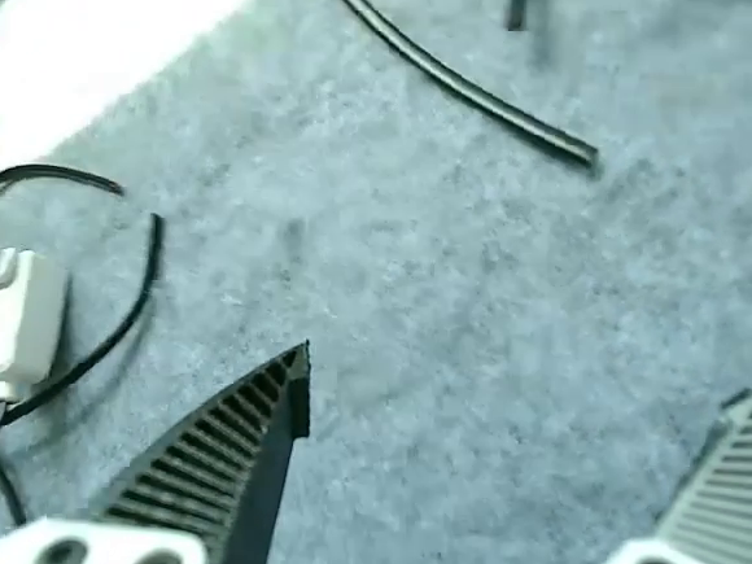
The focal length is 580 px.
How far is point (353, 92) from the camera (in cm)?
18.2
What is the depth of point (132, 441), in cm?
20.5
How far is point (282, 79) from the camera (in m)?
0.196
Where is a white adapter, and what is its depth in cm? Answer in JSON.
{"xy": [16, 311], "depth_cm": 21.1}
